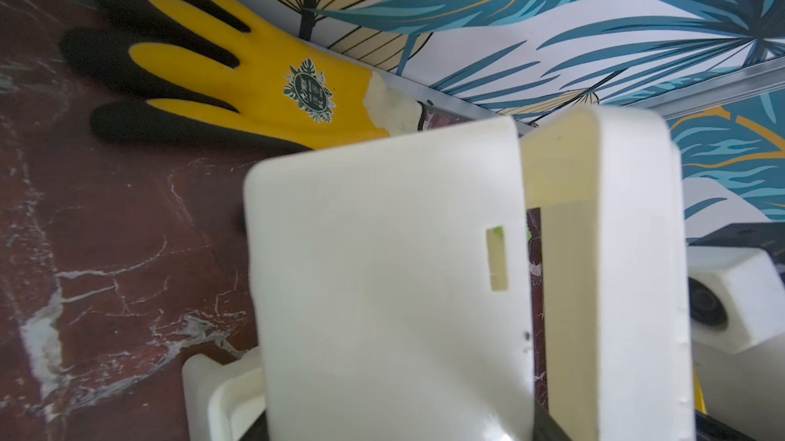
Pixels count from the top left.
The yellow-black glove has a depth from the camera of 19.5 centimeters.
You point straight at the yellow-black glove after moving 10.1 centimeters left and 7.2 centimeters up.
